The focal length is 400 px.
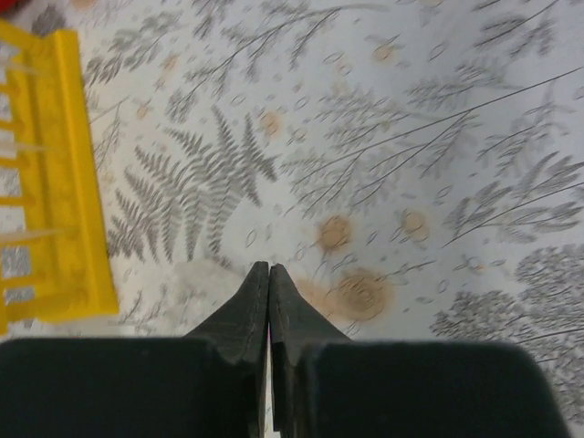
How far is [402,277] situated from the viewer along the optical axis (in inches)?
8.69

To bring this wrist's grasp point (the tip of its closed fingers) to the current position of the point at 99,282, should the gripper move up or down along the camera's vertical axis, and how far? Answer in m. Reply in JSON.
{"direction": "down", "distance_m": 0.028}

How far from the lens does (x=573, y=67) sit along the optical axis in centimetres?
19.4

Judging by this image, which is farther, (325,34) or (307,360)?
(325,34)

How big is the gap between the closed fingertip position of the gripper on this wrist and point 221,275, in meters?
0.12

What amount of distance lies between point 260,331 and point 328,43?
20.5 centimetres

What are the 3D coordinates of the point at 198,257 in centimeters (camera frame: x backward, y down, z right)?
(-27.1, 2.7, -6.5)

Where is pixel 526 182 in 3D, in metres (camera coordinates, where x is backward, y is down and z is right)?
(-0.200, -0.018, 0.116)

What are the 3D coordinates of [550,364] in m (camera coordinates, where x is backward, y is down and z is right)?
(-0.195, 0.070, 0.125)

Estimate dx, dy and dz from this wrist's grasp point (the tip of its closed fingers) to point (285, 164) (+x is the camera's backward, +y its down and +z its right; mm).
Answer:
(-99, -54, 4)

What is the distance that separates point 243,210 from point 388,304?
0.11m

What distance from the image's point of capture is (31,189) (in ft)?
1.03

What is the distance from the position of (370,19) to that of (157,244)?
0.20 metres

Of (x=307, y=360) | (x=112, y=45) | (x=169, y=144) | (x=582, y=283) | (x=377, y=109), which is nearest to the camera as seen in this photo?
(x=307, y=360)

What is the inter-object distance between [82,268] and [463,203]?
266 millimetres

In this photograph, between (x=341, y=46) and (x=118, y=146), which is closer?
(x=341, y=46)

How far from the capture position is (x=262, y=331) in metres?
0.08

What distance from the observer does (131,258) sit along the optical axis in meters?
0.29

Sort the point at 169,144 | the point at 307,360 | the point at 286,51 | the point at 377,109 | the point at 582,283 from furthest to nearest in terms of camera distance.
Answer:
the point at 169,144
the point at 286,51
the point at 377,109
the point at 582,283
the point at 307,360

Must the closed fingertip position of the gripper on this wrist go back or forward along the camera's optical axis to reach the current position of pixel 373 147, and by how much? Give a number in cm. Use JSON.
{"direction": "forward", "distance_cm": 7.9}

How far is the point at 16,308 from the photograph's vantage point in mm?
239

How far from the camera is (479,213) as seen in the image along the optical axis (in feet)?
0.68

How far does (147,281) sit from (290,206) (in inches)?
4.96

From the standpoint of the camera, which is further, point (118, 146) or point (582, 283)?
point (118, 146)

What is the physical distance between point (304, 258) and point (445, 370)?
0.21 m

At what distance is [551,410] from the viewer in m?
0.03

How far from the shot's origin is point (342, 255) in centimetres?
23.3
